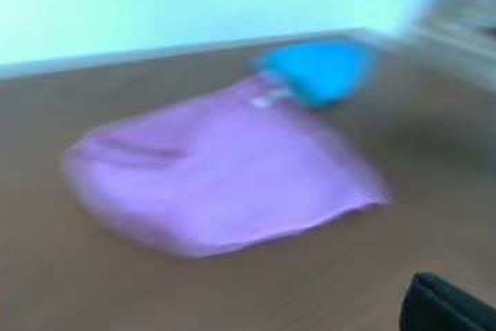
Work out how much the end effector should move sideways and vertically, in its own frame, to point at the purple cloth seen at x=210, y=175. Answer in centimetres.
2.0 cm right / 17.5 cm down
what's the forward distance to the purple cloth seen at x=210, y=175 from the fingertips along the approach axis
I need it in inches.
13.0 in
